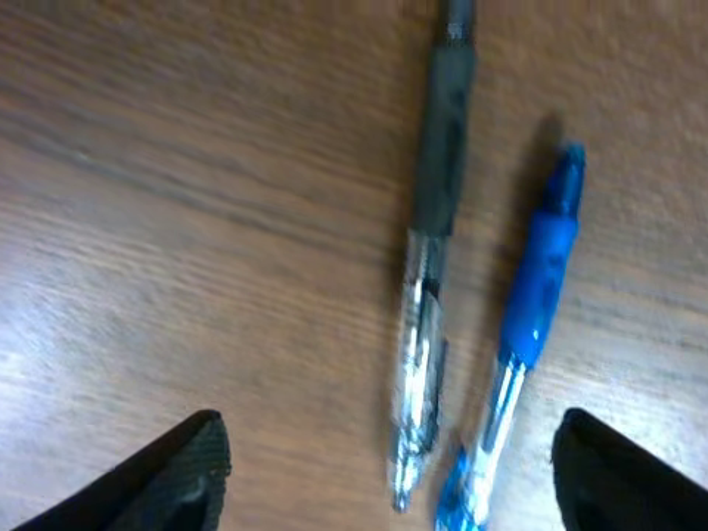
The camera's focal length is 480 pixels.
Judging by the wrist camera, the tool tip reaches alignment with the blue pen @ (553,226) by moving up.
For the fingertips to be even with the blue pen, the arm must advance 4 centimeters.
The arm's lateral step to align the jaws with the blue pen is 4 centimeters right.
